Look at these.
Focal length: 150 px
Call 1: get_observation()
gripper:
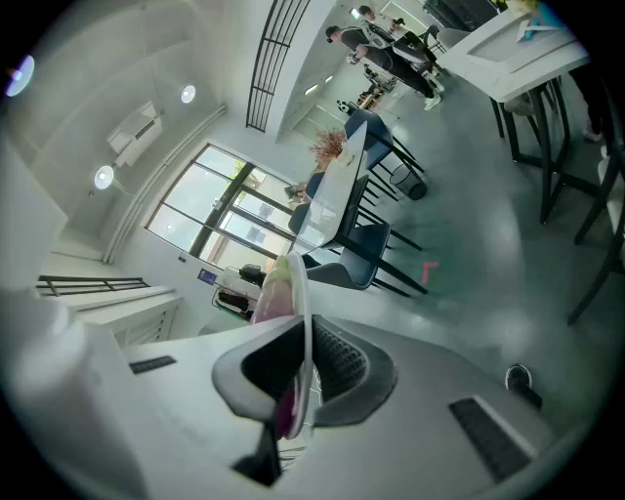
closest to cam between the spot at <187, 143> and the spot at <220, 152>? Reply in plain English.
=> The spot at <187, 143>, it seems.
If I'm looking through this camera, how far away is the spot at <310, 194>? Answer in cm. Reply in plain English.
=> About 149 cm.
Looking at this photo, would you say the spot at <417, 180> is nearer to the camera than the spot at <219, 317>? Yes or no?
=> yes
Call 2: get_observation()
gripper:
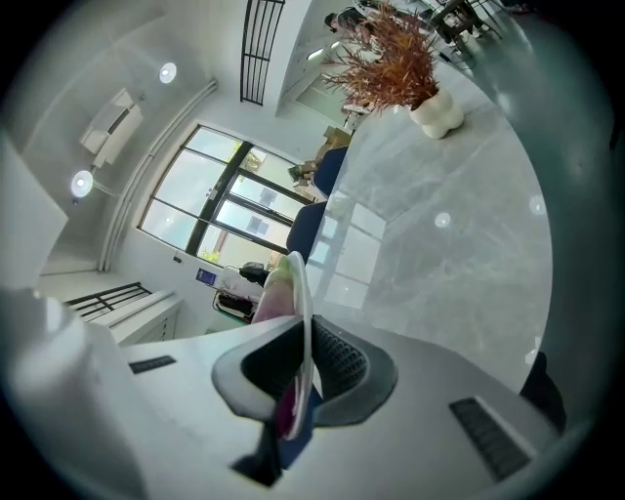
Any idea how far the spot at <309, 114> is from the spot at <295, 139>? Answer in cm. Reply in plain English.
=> Straight line: 129 cm.
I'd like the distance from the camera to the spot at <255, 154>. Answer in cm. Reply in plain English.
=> About 374 cm.
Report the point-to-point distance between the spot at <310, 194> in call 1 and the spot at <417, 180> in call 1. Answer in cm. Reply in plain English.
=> Close to 103 cm.
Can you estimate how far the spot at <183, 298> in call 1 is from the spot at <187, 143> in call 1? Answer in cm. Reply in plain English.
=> About 457 cm apart.
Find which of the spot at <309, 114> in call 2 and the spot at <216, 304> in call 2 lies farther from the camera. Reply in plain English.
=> The spot at <309, 114> in call 2 is further away.
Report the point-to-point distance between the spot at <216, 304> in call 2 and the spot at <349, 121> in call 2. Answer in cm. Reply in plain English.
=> approx 649 cm
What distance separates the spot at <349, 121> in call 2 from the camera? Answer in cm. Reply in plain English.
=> Its depth is about 397 cm.
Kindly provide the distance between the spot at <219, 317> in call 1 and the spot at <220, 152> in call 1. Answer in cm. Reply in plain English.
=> About 531 cm, straight-line.
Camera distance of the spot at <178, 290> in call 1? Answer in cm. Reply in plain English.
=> Roughly 298 cm from the viewpoint.
